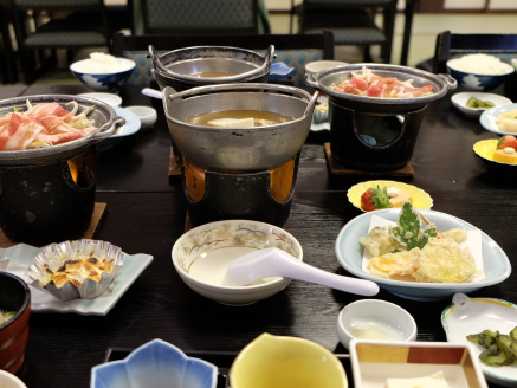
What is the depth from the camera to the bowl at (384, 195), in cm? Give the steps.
Edges: (347, 197), (429, 194)
Actual size across the view: about 10.3 cm
Apparent size = sqrt((429 - 347)^2 + (197 - 194)^2) = 82 px
Focal length: about 570 px
Distance = focal length * actual size / apparent size = 570 * 10.3 / 82 = 71.6 cm
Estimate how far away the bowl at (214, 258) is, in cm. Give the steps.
Edges: (170, 256), (303, 256)
Actual size across the view: about 14.6 cm
Apparent size = 303 - 170 = 133 px
Distance = focal length * actual size / apparent size = 570 * 14.6 / 133 = 62.6 cm
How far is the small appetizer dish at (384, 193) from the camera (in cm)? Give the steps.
Edges: (347, 196), (429, 194)
Actual size across the view: about 10.3 cm
Apparent size = sqrt((429 - 347)^2 + (196 - 194)^2) = 82 px
Distance = focal length * actual size / apparent size = 570 * 10.3 / 82 = 71.6 cm
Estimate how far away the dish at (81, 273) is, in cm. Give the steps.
Edges: (26, 273), (122, 264)
Actual size across the view: about 10.3 cm
Apparent size = sqrt((122 - 26)^2 + (273 - 264)^2) = 96 px
Distance = focal length * actual size / apparent size = 570 * 10.3 / 96 = 61.2 cm
